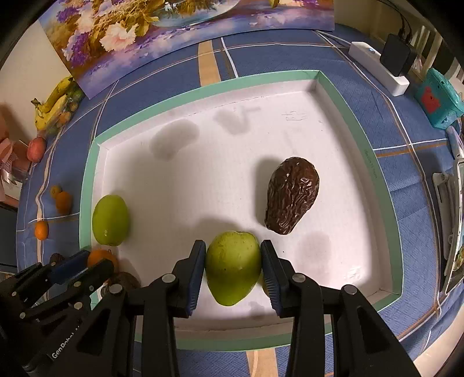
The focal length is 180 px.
Which direction, left or right as seen by the camera, moves the orange seen at (99, 254) horizontally farther from the round green fruit seen at (232, 265)?
Left.
If pixels are streamed from the bottom row upward, does the round green fruit seen at (232, 265) arrive before the wrinkled brown fruit seen at (293, 184)?
Yes.
If the orange seen at (99, 254) should be pushed toward the round green fruit seen at (232, 265), do the fingers go on its right or left side in the camera image?
Left.
